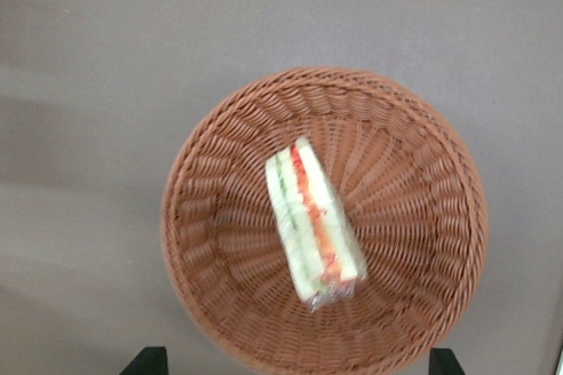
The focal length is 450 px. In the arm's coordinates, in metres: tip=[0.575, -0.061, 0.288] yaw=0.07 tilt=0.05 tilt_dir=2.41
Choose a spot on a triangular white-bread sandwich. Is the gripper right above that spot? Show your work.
Triangular white-bread sandwich: pixel (314, 232)
Spot straight below the gripper: (325, 252)
Gap right in the picture ≈ -0.010 m
Gap up in the picture ≈ 0.013 m
Picture right, in the arm's axes = (cos(yaw), sin(yaw)) = (cos(0.07), sin(0.07)) = (0.998, 0.070)
Picture up, in the arm's axes = (-sin(yaw), cos(yaw)) = (-0.070, 0.998)
Move = gap right × picture right + gap up × picture up = -0.010 × (0.998, 0.070) + 0.013 × (-0.070, 0.998) = (-0.011, 0.012) m
New position = tip + move = (0.575, -0.061) + (-0.011, 0.012) = (0.564, -0.049) m
Length of the move = √((-0.011)² + 0.012²) = 0.016 m
Lined up (within 0.02 m)? 0.016 < 0.02, so yes
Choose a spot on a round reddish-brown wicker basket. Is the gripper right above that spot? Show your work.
Round reddish-brown wicker basket: pixel (217, 173)
Spot straight below the gripper: (325, 252)
Gap right in the picture ≈ -0.107 m
Gap up in the picture ≈ 0.058 m
Picture right, in the arm's axes = (cos(yaw), sin(yaw)) = (cos(0.07), sin(0.07)) = (0.998, 0.070)
Picture up, in the arm's axes = (-sin(yaw), cos(yaw)) = (-0.070, 0.998)
Move = gap right × picture right + gap up × picture up = -0.107 × (0.998, 0.070) + 0.058 × (-0.070, 0.998) = (-0.111, 0.050) m
New position = tip + move = (0.575, -0.061) + (-0.111, 0.050) = (0.464, -0.011) m
Length of the move = √((-0.111)² + 0.050²) = 0.122 m
Lined up (within 0.02 m)? 0.122 ≥ 0.02, so no
